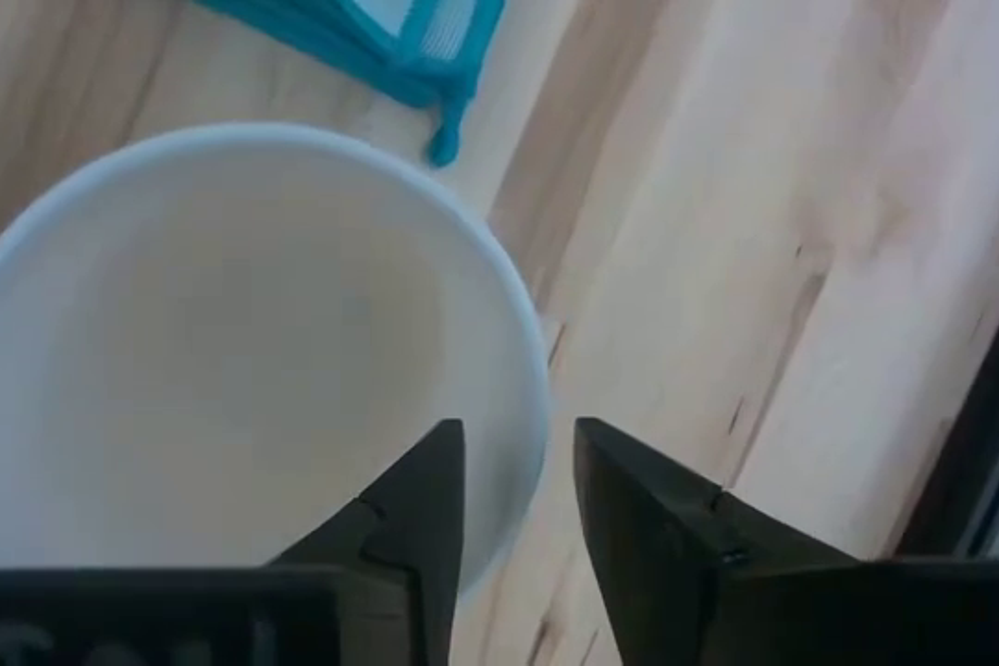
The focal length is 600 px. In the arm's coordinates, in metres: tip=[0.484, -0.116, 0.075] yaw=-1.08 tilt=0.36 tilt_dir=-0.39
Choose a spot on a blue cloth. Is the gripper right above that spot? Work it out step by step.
Blue cloth: at (367, 58)
Spot straight below the gripper: (518, 437)
Offset right in the image ≈ -0.018 m
Offset up in the image ≈ 0.083 m
Image right, in the arm's axes = (cos(yaw), sin(yaw)) = (cos(-1.08), sin(-1.08)) = (0.471, -0.882)
Image up, in the arm's axes = (-sin(yaw), cos(yaw)) = (0.882, 0.471)
Move = offset right × image right + offset up × image up = -0.018 × (0.471, -0.882) + 0.083 × (0.882, 0.471) = (0.065, 0.055) m
Target = tip + move = (0.484, -0.116) + (0.065, 0.055) = (0.549, -0.061) m
Distance to move = √(0.065² + 0.055²) = 0.085 m
Lined up (within 0.02 m)? 0.085 ≥ 0.02, so no
